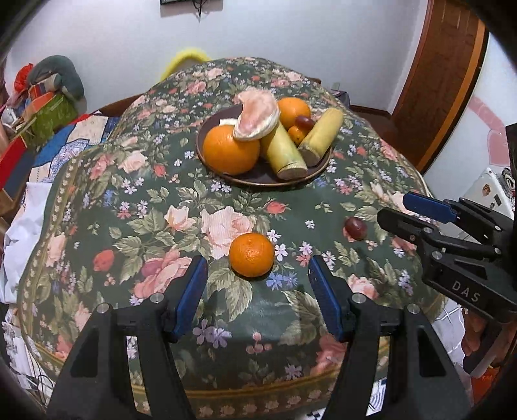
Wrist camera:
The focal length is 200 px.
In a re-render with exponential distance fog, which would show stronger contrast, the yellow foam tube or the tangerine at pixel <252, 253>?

the tangerine

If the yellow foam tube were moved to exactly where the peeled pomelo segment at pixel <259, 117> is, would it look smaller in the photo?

no

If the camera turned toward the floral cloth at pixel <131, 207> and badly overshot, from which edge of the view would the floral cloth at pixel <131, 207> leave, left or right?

right

